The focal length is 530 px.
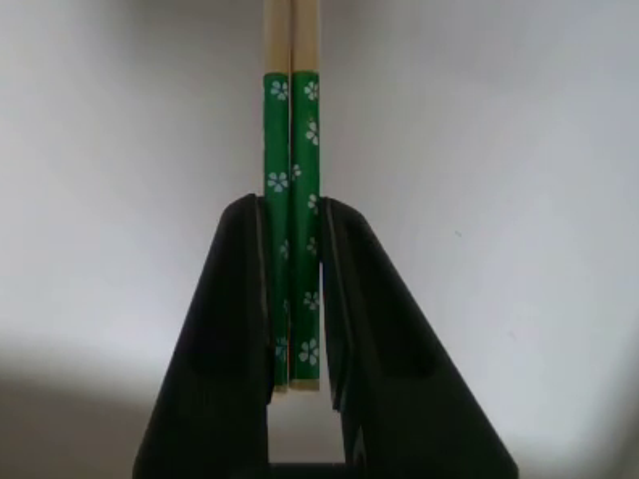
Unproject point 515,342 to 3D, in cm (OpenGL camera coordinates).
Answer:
(9.0, -4.8, -26.1)

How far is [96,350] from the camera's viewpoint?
23.6 centimetres

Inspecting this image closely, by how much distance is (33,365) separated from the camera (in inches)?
9.40

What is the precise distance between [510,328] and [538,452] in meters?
0.08

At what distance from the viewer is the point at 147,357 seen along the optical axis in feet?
0.78

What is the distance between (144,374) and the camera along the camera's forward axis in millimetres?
241

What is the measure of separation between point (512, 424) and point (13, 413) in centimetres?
25.1

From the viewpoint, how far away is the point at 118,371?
9.44 inches

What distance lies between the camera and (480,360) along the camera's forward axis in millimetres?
264

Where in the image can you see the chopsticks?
[281,118]

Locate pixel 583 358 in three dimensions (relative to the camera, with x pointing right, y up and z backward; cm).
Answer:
(12.1, -5.5, -26.3)

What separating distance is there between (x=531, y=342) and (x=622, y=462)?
0.240 feet

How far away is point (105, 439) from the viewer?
254 millimetres

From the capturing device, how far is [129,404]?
24.7 cm
